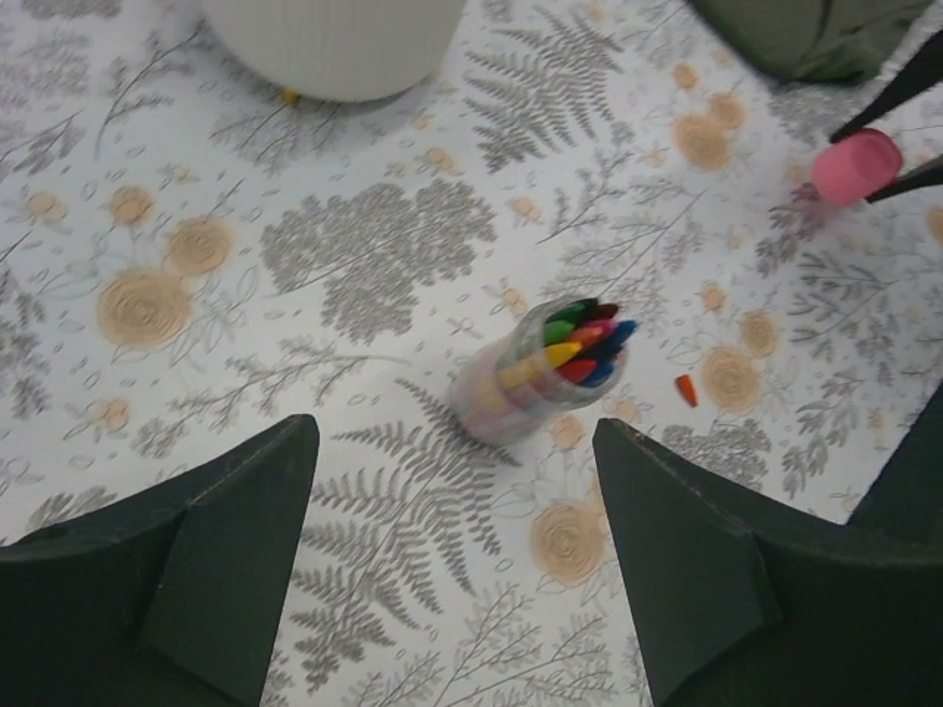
[request] Do I correct left or right to get aligned with the tube at (531, 376)?
A) right
B) left
[reply] A
[request] If the end effector travels 1 in straight along where it's pointed, does it stop short of the tube at (531, 376)?
A) Yes
B) No
[reply] A
